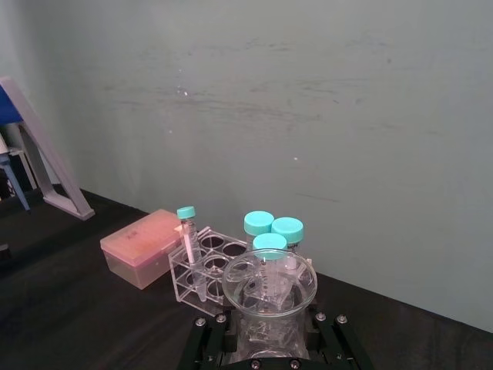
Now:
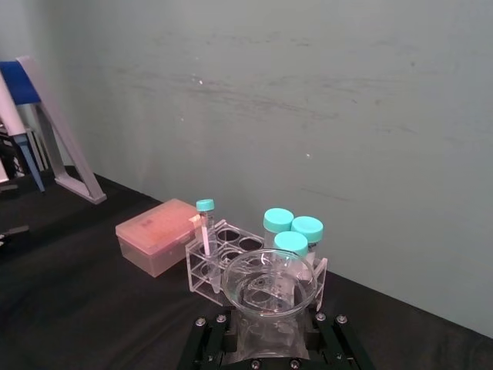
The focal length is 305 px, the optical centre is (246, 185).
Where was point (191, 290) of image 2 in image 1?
[178, 300]
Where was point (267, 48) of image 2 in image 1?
[247, 55]
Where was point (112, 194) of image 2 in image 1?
[101, 209]
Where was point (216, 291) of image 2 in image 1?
[203, 300]
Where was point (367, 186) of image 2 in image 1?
[355, 186]
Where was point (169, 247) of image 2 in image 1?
[155, 257]
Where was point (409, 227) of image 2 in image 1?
[400, 224]
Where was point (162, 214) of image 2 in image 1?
[147, 225]
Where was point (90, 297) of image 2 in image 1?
[75, 314]
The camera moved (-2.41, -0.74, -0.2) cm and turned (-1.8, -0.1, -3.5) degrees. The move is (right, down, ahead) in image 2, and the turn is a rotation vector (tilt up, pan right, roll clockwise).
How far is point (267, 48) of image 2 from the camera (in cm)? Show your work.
Same point in image 1: (247, 55)
Lens distortion: small
Without the rotation = (247, 55) rotated by (1.8, 0.1, 3.5) degrees = (256, 44)
Disparity in x = 256 − 267 = -11 px
Pixels from centre = 256 − 246 = 10 px
Depth = (focal length × move right − pixels from centre × move ahead) / disparity = (305 × (-2.41) − 10 × (-0.2)) / (-11) = (-735.05 − (-2)) / (-11) = -733.05 / (-11) = 66.6 cm
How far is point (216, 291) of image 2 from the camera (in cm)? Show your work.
Same point in image 1: (203, 300)
Lens distortion: small
Without the rotation = (203, 300) rotated by (1.8, 0.1, 3.5) degrees = (197, 286)
Disparity in x = 197 − 216 = -19 px
Pixels from centre = 197 − 246 = -49 px
Depth = (focal length × move right − pixels from centre × move ahead) / disparity = (305 × (-2.41) − (-49) × (-0.2)) / (-19) = (-735.05 − 9.8) / (-19) = -744.85 / (-19) = 39.2 cm
